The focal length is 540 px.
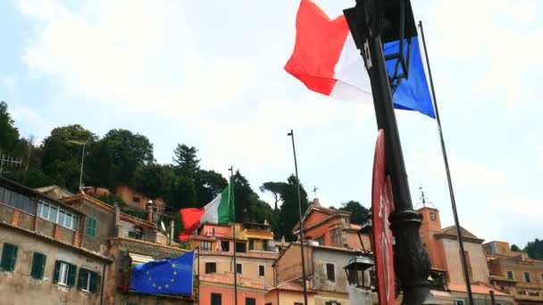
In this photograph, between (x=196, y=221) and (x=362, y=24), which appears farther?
(x=196, y=221)

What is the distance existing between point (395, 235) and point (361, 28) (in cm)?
279

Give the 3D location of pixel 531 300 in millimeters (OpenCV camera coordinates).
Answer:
(25257, 14340, 52125)

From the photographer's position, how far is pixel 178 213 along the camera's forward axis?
260 ft

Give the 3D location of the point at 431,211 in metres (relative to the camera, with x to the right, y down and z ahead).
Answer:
(17.23, 6.38, 57.75)

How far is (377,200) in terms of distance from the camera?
19.9 ft

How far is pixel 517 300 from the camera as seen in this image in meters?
51.0

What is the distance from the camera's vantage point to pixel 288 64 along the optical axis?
1340cm

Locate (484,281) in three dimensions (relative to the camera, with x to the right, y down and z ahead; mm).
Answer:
(22288, 13504, 56219)

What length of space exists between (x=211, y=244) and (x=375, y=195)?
57.8 m

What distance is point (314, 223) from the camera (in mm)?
58406

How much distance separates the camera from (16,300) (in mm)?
25250

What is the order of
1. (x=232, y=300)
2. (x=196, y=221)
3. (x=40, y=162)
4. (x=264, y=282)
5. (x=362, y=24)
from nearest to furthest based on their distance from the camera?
(x=362, y=24), (x=196, y=221), (x=232, y=300), (x=264, y=282), (x=40, y=162)

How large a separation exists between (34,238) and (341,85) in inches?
805

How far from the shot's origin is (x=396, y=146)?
6.21 meters

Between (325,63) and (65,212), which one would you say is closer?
(325,63)

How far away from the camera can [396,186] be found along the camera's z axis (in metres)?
6.03

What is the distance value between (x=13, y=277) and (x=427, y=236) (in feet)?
137

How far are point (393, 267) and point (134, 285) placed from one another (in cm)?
2902

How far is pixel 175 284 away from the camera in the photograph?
1328 inches

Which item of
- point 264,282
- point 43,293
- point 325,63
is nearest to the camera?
point 325,63

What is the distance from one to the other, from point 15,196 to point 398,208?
25.8 m

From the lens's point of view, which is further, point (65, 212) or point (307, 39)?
point (65, 212)
